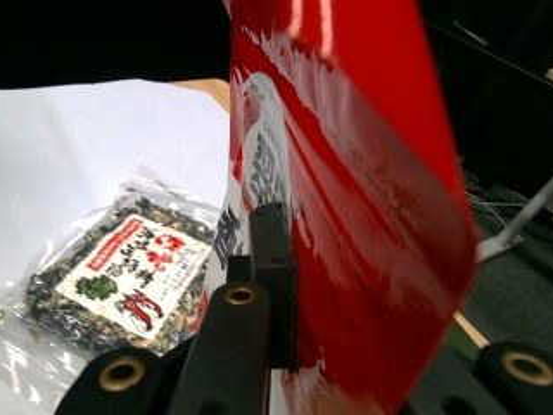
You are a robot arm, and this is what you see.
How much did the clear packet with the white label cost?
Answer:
Can't tell from the photo.
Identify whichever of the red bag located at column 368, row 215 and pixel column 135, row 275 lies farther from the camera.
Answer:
pixel column 135, row 275
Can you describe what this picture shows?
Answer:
A black gripper is at a shiny red package, with a clear packet of dark, flaky contents and a Japanese-style label lying on a white surface behind it.
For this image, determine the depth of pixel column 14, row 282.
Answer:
0.330 m
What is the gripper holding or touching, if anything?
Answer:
A shiny red package.
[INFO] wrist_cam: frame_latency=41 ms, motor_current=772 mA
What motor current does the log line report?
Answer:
The log reports a motor current of 772 mA.
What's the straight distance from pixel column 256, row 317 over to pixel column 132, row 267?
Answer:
0.318 m
